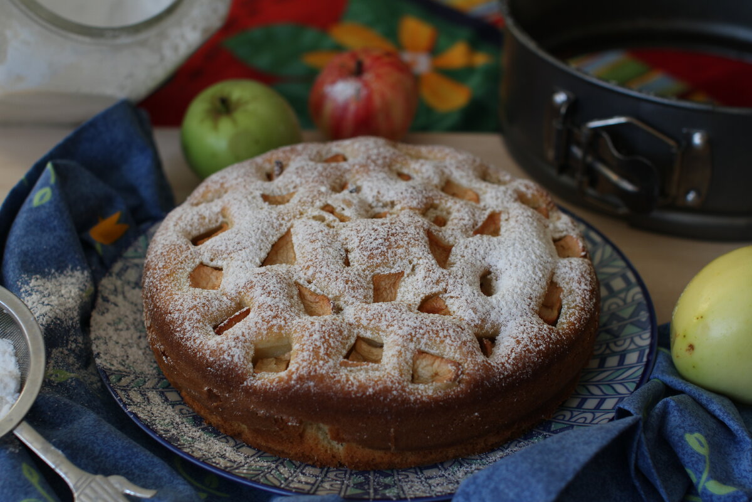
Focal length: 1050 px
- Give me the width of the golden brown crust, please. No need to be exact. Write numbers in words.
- twenty-three centimetres
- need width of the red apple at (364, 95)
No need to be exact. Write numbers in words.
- eight centimetres
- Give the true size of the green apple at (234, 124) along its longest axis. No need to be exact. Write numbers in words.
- seven centimetres
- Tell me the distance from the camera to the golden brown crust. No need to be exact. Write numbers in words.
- fifty-three centimetres
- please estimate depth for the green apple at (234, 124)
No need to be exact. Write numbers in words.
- sixty-seven centimetres
